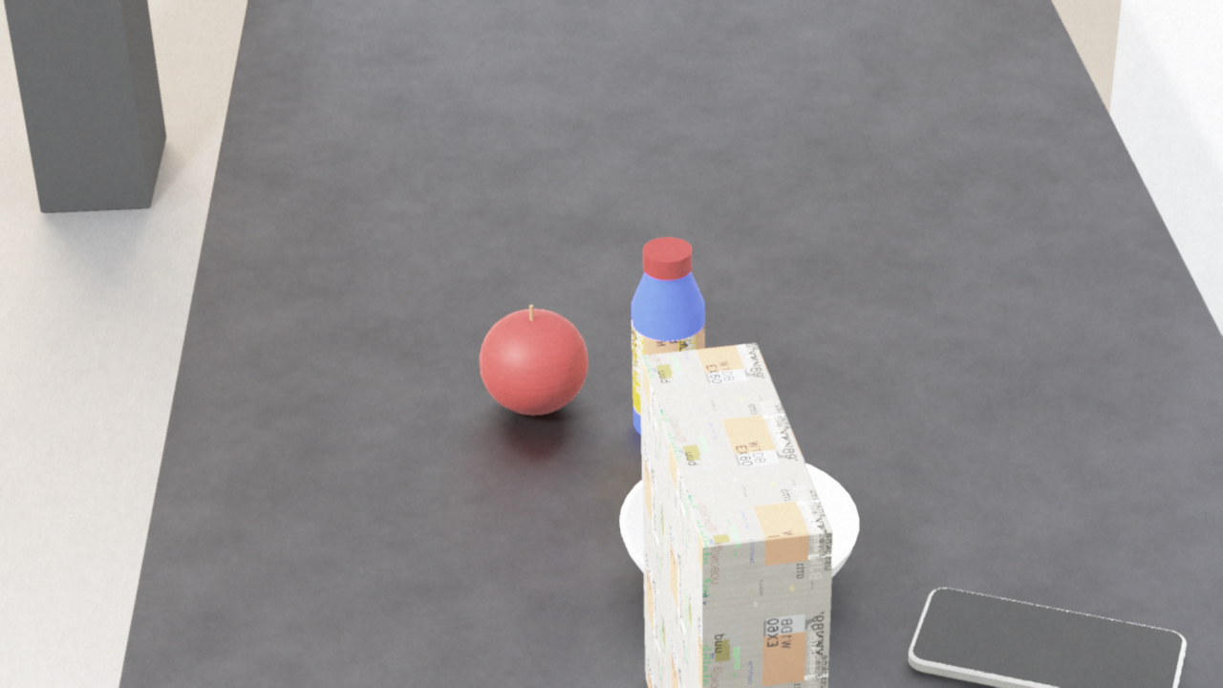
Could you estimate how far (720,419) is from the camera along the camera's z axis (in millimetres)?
1129

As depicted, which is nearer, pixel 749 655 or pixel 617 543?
pixel 749 655

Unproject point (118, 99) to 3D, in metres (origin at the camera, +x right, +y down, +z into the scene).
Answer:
(-0.625, -0.309, 2.965)

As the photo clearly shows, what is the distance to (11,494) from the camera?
8.296 ft

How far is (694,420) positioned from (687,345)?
32.2 cm

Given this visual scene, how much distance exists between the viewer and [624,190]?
1762 mm

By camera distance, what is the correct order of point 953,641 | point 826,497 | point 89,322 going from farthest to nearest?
point 89,322 → point 826,497 → point 953,641

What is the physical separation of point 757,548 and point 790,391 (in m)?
0.485

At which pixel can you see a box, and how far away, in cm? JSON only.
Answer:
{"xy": [729, 529], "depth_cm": 105.5}

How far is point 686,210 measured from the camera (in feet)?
5.691

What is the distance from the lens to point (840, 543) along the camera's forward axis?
4.456ft

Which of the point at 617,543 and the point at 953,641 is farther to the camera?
the point at 617,543

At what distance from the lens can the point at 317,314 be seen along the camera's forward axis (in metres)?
1.622

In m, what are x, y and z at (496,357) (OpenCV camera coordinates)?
(-0.073, 0.009, 1.481)

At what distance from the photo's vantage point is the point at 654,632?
1.235 metres

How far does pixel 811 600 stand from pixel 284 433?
0.528 m

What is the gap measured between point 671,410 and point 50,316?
1841 mm

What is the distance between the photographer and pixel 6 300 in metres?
2.869
